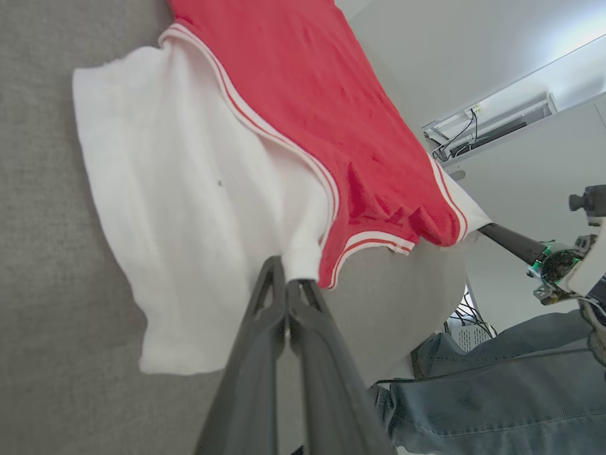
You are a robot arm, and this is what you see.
How far away from the viewer does the spot at (380, 313) sit (centimeters)? Use a full sentence.
Answer: In camera coordinates, the spot at (380, 313) has a depth of 28.1 cm.
How far away from the viewer does the cloth near (187, 190) sit (centimeters)? Use a full sentence.
Answer: In camera coordinates, the cloth near (187, 190) has a depth of 12.8 cm.
How far away from the viewer does the spot at (151, 348) sit (centimeters)? Use a full sentence.
Answer: In camera coordinates, the spot at (151, 348) has a depth of 13.1 cm.
How far away from the viewer does the spot at (162, 129) sit (centimeters)? Use a full sentence.
Answer: In camera coordinates, the spot at (162, 129) has a depth of 13.8 cm.
How far away from the viewer does the spot at (51, 388) sit (centimeters)? Use a full sentence.
Answer: In camera coordinates, the spot at (51, 388) has a depth of 10.6 cm.
How far away from the viewer does the spot at (169, 121) sit (centimeters)? Use a full sentence.
Answer: In camera coordinates, the spot at (169, 121) has a depth of 13.9 cm.
What's the camera depth reading for the spot at (18, 115) (centimeters)? Use a full sentence.
Answer: The scene depth at the spot at (18, 115) is 11.0 cm.
